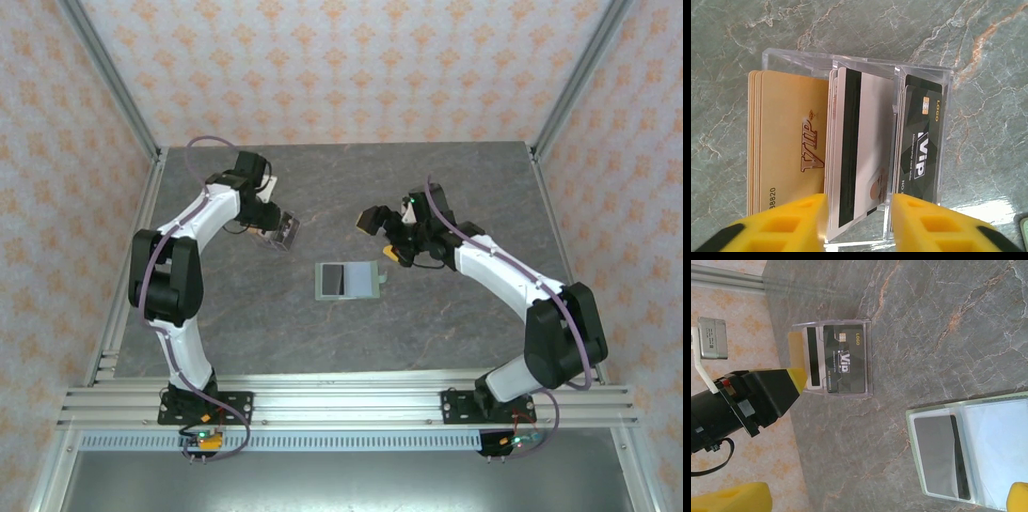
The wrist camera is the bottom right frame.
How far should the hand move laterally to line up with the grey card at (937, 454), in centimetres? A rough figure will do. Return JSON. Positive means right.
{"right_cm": 5}
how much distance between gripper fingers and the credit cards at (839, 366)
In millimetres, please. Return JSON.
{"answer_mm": 261}
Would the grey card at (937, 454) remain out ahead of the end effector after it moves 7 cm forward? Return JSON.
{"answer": true}
